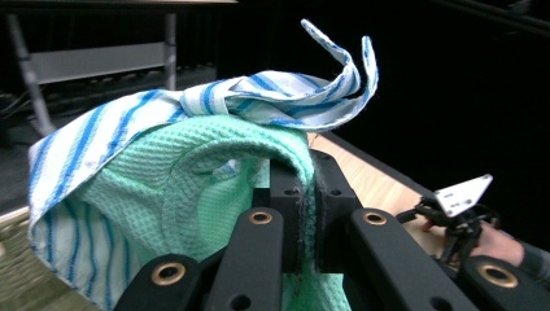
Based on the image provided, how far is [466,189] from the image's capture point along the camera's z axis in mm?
442

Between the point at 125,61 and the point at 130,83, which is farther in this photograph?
the point at 130,83

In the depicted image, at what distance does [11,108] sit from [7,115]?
4.6 centimetres

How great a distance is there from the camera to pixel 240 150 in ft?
0.314

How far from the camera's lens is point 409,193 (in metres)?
0.646

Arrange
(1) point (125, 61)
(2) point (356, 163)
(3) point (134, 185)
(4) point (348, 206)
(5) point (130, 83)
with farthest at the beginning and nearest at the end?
(5) point (130, 83) > (1) point (125, 61) > (2) point (356, 163) > (3) point (134, 185) > (4) point (348, 206)

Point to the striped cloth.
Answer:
(162, 110)

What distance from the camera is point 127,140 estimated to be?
96 mm

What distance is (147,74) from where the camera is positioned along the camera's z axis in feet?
7.030

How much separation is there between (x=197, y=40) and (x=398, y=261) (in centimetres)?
256.0

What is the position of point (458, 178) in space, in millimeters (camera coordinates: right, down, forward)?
(807, 99, 1232)

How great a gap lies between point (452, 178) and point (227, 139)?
1413 millimetres

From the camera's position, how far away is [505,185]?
3.716ft

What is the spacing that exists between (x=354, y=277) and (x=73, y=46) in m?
1.971

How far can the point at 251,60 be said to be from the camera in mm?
1722

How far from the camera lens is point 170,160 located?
9.6 centimetres

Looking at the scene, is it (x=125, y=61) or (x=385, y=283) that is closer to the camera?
(x=385, y=283)

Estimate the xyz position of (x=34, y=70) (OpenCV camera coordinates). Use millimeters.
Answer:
(-1161, -411, 1347)
